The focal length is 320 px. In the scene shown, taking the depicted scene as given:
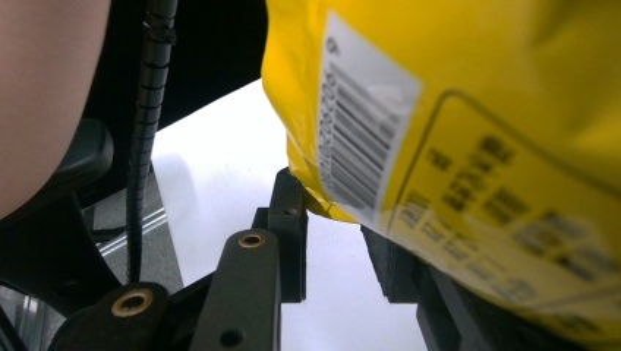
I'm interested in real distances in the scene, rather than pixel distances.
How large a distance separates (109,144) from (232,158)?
0.109 metres

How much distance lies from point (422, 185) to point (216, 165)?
30.1 centimetres

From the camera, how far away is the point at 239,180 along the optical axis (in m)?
0.306

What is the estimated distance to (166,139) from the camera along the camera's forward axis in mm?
384

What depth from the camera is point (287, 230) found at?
0.277 feet

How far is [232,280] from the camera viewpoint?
63 millimetres

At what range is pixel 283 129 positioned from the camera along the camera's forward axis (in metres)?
0.339

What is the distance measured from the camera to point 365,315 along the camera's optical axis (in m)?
0.198

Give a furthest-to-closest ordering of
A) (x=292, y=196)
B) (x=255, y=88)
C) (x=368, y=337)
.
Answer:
(x=255, y=88), (x=368, y=337), (x=292, y=196)

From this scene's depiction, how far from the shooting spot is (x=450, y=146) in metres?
0.044

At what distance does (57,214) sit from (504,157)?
0.344 metres

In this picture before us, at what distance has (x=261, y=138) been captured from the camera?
33.9 cm

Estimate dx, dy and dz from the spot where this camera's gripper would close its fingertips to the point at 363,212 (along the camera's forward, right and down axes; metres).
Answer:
(-0.044, 0.003, 0.001)

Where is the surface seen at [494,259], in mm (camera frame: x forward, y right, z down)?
(62, 36, 17)

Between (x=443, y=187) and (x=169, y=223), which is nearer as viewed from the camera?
(x=443, y=187)

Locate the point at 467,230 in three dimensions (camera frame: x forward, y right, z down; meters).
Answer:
(0.061, 0.030, 0.011)

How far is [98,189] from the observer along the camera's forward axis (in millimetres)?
1170

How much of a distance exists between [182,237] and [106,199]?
126.0cm

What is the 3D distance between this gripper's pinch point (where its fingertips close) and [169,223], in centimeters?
23.1

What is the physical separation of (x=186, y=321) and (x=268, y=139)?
277 mm

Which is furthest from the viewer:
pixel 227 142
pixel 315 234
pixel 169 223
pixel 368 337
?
pixel 227 142

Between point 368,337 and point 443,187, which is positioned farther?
point 368,337

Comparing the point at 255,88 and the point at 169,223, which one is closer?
the point at 169,223

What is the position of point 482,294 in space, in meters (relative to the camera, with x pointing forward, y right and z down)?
(0.059, 0.032, 0.022)

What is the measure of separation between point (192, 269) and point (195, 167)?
12.0cm

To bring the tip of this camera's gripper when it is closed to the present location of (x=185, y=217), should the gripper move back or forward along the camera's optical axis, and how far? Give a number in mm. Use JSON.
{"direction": "forward", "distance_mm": 180}

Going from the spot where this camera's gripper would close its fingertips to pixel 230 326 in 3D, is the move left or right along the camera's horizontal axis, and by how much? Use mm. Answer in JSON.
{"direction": "left", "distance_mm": 22}
